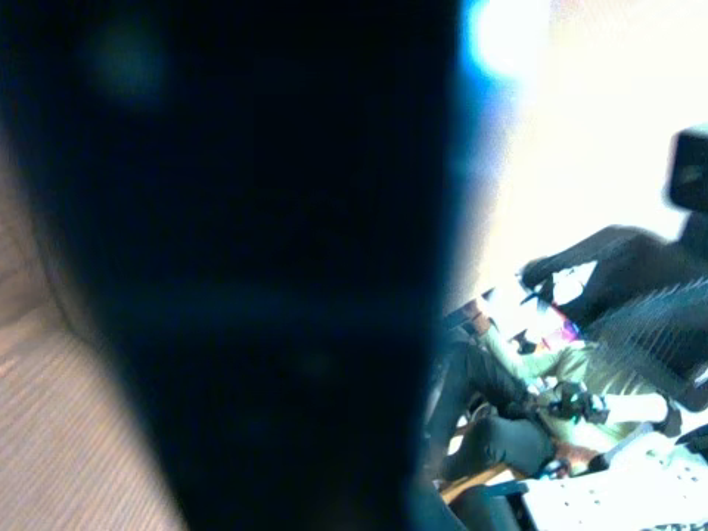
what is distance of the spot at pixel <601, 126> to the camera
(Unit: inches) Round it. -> 32 inches
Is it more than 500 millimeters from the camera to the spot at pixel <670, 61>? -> yes
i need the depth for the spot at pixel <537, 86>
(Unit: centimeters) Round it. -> 81 centimeters
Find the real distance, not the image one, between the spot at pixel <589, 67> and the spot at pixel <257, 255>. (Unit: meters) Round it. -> 0.73 meters
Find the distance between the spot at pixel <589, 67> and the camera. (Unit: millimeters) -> 784 millimeters
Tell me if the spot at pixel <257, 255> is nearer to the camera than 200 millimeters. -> no
